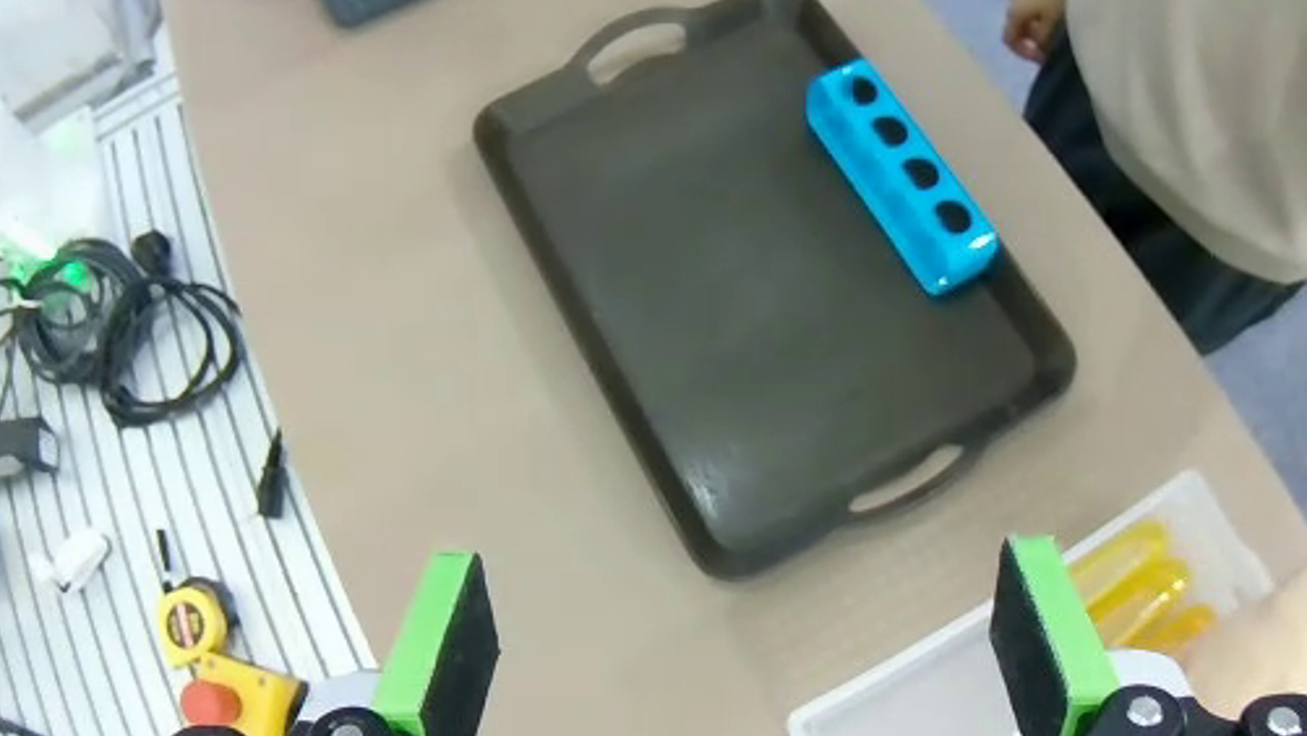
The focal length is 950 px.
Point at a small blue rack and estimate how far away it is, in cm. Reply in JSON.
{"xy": [875, 142], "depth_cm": 62.9}
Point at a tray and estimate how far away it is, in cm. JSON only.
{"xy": [783, 377], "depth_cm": 62.5}
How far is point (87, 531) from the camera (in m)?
0.683
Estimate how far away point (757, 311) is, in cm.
64.3
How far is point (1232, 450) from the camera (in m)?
0.603
